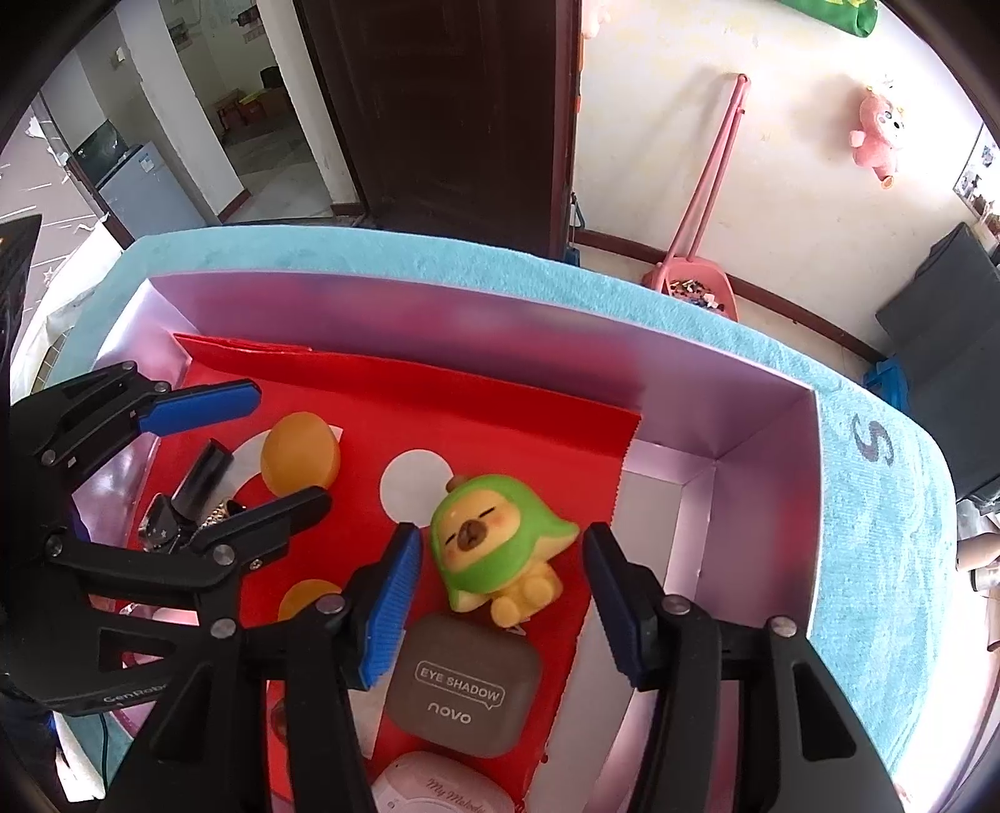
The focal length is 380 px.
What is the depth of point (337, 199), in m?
1.238
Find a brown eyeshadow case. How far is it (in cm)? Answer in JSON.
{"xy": [463, 687], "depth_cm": 10.4}
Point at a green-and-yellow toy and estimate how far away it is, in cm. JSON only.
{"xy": [494, 537], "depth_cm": 10.4}
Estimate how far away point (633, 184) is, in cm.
86.6
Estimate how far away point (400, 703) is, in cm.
10.5
